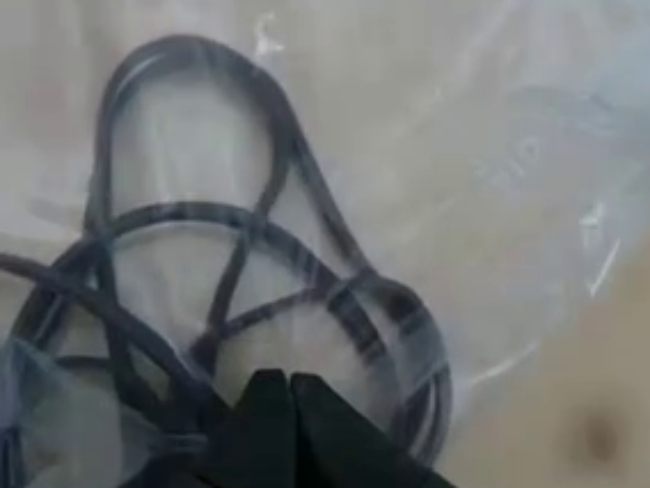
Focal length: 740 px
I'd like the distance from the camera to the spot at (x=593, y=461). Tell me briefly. Roughly 11.6 cm from the viewpoint.
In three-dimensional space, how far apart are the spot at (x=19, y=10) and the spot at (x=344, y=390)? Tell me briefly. Looks like 7.9 cm.
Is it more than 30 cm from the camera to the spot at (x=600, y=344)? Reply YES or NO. NO
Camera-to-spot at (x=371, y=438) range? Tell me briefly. Roughly 8.2 cm.
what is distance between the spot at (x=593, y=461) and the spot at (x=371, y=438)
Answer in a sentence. It's about 5.0 cm.
